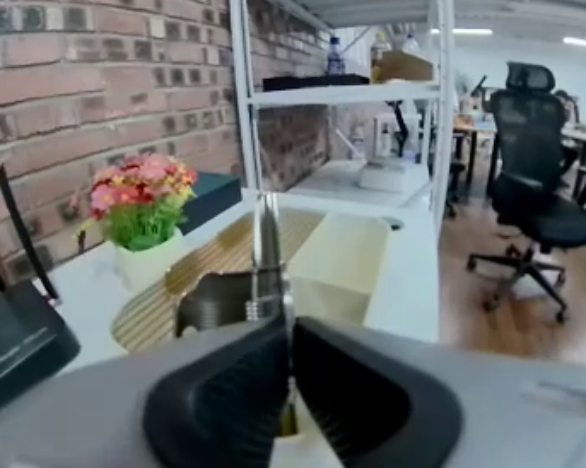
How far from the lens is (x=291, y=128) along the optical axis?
109.2 centimetres

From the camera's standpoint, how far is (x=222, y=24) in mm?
592

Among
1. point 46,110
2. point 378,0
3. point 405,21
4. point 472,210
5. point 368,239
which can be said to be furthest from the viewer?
point 472,210

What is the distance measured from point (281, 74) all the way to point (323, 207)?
69.9cm

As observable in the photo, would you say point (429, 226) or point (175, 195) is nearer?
point (175, 195)

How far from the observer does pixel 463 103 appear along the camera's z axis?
2.035 meters

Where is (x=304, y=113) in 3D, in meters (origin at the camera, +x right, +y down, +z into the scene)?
(0.065, -0.598, 1.191)

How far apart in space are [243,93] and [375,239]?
66.3 centimetres

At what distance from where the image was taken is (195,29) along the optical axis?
51.9 centimetres

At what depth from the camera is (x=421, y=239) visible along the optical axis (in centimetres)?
43.8

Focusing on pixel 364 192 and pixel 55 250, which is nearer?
pixel 55 250

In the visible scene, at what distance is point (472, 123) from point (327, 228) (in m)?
2.678

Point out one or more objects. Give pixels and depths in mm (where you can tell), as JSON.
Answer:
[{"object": "container", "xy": [344, 251], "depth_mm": 209}, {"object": "flowers", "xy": [135, 195], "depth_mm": 259}, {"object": "office chair", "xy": [527, 183]}, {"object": "white shelf", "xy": [340, 14], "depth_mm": 977}]

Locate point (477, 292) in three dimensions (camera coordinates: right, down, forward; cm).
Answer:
(100.2, 34.8, 126.3)

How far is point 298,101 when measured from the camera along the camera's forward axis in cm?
63.8

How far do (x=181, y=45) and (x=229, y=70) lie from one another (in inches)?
7.67

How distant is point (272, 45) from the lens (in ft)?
2.724

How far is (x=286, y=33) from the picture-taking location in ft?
2.931
